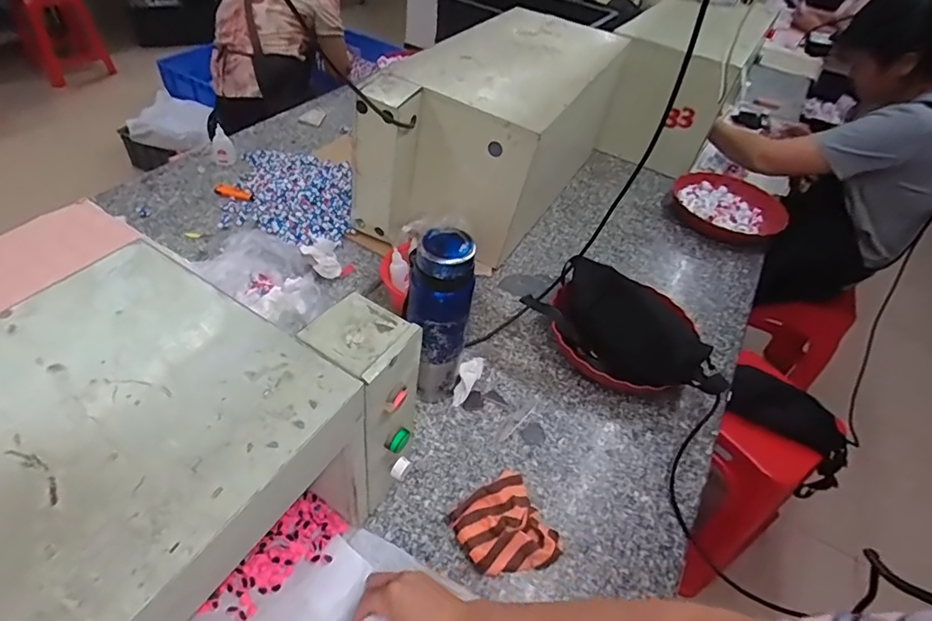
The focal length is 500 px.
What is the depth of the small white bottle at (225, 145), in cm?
110.3
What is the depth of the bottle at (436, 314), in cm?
66.8
